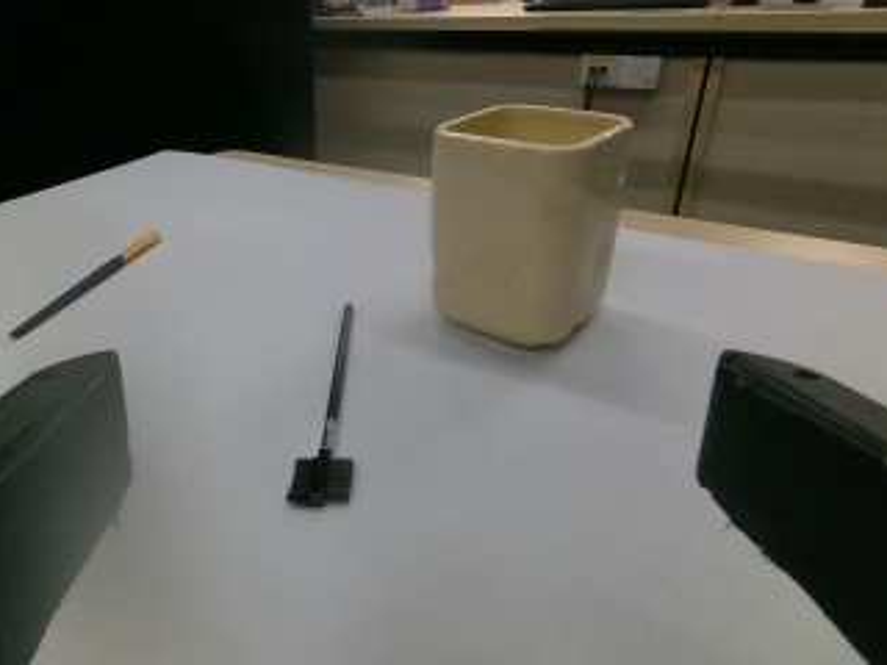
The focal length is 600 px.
Would a 5 centimeters slot accommodate the cup at <530, 159> widthwise? Write 1 for yes and 0 for no. -> 0
